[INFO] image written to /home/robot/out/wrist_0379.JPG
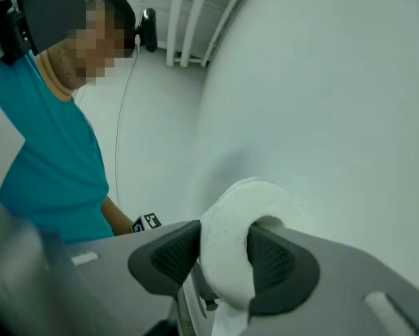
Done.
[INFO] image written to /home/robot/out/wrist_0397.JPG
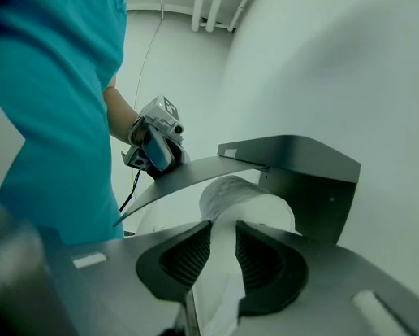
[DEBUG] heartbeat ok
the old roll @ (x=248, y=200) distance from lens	10 cm
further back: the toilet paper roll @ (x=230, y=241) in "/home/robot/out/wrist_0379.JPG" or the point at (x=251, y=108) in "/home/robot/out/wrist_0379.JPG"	the point at (x=251, y=108) in "/home/robot/out/wrist_0379.JPG"
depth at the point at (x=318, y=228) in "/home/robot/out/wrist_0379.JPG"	10 cm
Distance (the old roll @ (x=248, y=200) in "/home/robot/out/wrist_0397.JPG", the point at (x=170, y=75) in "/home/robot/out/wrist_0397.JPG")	141 cm
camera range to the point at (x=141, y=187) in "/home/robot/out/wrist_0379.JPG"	116 cm
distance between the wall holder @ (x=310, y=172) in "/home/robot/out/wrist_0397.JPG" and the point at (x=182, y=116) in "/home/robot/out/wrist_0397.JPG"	120 cm
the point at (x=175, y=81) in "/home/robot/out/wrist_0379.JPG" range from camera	126 cm
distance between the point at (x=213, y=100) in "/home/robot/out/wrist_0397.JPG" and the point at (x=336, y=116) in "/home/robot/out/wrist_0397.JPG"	121 cm
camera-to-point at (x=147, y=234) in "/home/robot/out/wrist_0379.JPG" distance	8 cm
